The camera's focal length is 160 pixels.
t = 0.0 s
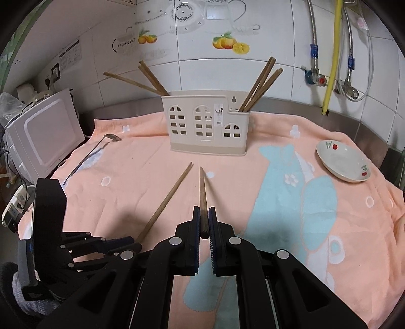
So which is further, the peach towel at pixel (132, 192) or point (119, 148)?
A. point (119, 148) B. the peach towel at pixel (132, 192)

A.

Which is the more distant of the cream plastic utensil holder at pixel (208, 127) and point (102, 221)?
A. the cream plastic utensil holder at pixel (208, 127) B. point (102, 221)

A.

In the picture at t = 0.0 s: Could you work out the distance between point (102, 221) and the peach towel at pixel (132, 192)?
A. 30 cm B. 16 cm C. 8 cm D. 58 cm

C.

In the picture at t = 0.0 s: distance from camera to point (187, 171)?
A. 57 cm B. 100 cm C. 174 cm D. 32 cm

D.

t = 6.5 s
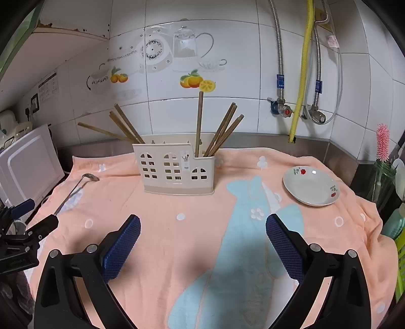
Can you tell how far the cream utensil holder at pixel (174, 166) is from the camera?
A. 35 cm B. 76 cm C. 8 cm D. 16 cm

A.

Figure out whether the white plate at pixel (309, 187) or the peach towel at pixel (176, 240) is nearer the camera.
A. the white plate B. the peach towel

B.

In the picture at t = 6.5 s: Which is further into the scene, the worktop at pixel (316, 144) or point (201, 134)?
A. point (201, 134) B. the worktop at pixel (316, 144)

B.

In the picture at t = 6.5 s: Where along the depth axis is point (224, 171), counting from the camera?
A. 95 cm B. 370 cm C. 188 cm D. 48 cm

D.

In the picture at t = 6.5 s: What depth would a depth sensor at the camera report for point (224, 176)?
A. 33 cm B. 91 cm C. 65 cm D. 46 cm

D.

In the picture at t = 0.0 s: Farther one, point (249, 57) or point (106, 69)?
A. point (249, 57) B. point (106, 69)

B.

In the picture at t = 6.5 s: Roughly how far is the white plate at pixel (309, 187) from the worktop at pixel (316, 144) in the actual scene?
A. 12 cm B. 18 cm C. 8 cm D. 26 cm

B.

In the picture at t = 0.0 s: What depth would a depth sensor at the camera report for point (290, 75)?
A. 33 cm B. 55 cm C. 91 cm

A.

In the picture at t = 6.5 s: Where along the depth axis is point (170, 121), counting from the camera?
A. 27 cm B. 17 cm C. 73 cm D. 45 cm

D.

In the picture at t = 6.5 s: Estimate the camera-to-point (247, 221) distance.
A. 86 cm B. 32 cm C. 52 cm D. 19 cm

B.

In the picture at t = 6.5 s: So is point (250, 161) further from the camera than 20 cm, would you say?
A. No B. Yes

B.

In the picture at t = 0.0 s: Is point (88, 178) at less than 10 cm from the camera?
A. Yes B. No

B.

